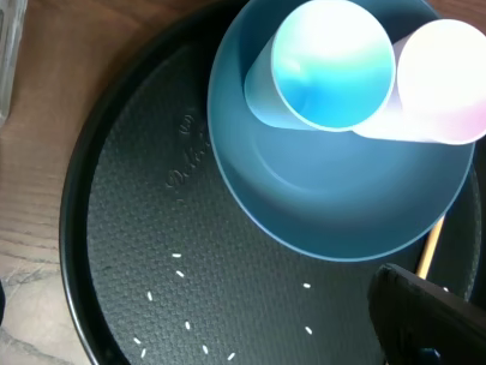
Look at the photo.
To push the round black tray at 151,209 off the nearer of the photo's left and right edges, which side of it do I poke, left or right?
right

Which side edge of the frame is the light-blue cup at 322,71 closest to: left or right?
right

